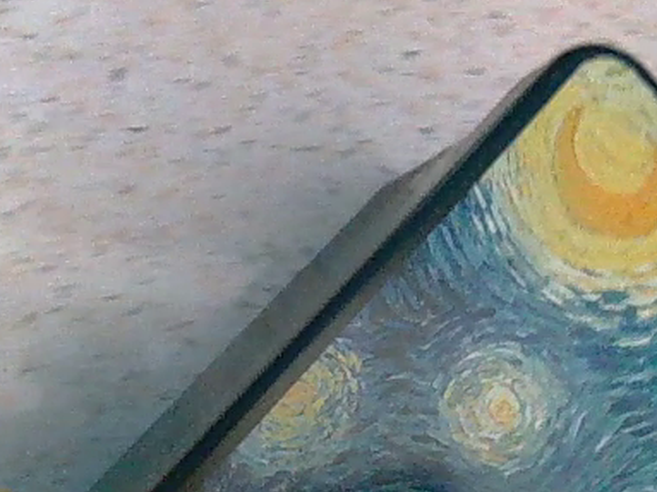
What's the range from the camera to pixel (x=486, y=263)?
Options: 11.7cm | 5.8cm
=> 11.7cm
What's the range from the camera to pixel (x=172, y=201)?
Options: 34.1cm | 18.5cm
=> 18.5cm
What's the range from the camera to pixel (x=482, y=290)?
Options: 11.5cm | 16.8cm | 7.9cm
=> 11.5cm
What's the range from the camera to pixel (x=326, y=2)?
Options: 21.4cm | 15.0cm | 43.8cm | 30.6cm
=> 21.4cm
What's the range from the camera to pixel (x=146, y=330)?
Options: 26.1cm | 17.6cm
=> 17.6cm
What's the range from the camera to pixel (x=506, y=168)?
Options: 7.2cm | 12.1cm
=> 12.1cm
